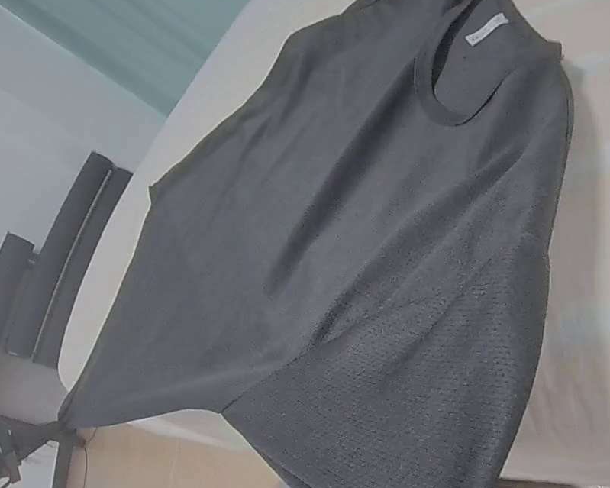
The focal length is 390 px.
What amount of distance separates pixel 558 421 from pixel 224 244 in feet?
0.957

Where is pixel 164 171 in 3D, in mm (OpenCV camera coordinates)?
(-270, -141, 787)

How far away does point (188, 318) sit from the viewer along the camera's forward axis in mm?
340

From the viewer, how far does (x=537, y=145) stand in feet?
0.522

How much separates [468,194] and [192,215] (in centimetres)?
33.1

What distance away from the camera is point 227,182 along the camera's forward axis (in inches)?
16.29

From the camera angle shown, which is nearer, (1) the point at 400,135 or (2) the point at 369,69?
(1) the point at 400,135

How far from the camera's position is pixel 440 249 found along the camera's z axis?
17.3 cm

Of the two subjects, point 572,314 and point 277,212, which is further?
point 277,212

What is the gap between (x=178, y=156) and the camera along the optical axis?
0.758 m

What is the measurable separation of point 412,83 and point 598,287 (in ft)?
0.633

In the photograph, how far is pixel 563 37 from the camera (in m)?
0.203

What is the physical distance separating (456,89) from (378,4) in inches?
7.81

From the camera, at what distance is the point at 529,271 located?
11.8 centimetres

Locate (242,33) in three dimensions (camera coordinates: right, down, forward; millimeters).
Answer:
(-192, -567, 1078)

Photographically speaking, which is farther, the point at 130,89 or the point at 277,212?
the point at 130,89

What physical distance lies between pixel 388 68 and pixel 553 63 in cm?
13.5

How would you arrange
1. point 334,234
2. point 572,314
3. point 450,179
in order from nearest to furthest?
1. point 572,314
2. point 450,179
3. point 334,234

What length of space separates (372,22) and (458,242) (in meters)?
0.287

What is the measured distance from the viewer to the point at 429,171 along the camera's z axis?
212mm

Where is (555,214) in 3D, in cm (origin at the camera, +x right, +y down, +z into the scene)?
(10.7, -1.7, 15.1)

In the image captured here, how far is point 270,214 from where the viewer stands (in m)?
0.314

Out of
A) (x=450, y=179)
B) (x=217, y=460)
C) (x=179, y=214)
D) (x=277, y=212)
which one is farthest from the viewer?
(x=217, y=460)
